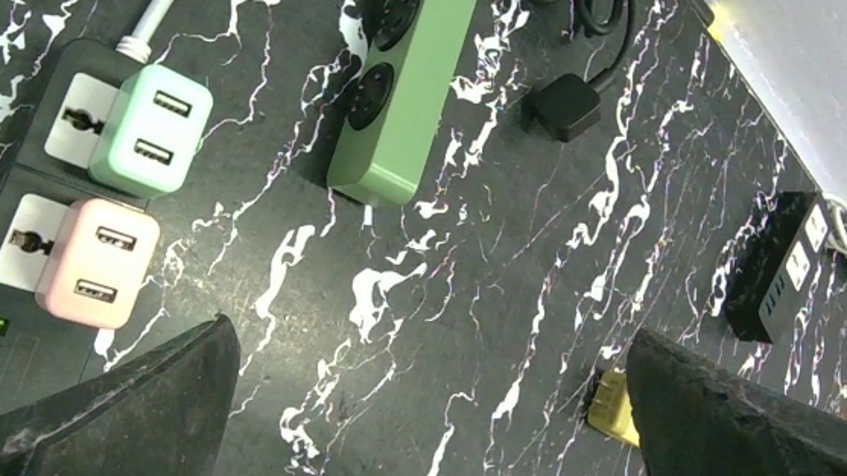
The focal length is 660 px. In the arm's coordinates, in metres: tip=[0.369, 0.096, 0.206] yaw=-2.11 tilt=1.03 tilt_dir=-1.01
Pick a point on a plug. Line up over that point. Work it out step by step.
Plug: at (105, 244)
Going straight down, the gripper lands at: (178, 287)
Error right in the image ≈ -0.045 m
Error up in the image ≈ 0.019 m
Image right, in the arm's axes = (cos(yaw), sin(yaw)) = (cos(-2.11), sin(-2.11)) = (-0.513, -0.858)
Image up, in the arm's axes = (-sin(yaw), cos(yaw)) = (0.858, -0.513)
Move = error right × image right + error up × image up = -0.045 × (-0.513, -0.858) + 0.019 × (0.858, -0.513) = (0.039, 0.029) m
New position = tip + move = (0.369, 0.096) + (0.039, 0.029) = (0.408, 0.125) m
Length of the move = √(0.039² + 0.029²) = 0.049 m
Lined up to begin with (within 0.02 m)? 0.049 ≥ 0.02, so no
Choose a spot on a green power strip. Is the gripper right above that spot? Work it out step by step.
Green power strip: at (393, 119)
Going straight down, the gripper lands at: (178, 287)
Error right in the image ≈ 0.084 m
Error up in the image ≈ 0.078 m
Image right, in the arm's axes = (cos(yaw), sin(yaw)) = (cos(-2.11), sin(-2.11)) = (-0.513, -0.858)
Image up, in the arm's axes = (-sin(yaw), cos(yaw)) = (0.858, -0.513)
Move = error right × image right + error up × image up = 0.084 × (-0.513, -0.858) + 0.078 × (0.858, -0.513) = (0.024, -0.112) m
New position = tip + move = (0.369, 0.096) + (0.024, -0.112) = (0.393, -0.016) m
Length of the move = √(0.024² + (-0.112)²) = 0.115 m
Lined up (within 0.02 m)? 0.115 ≥ 0.02, so no
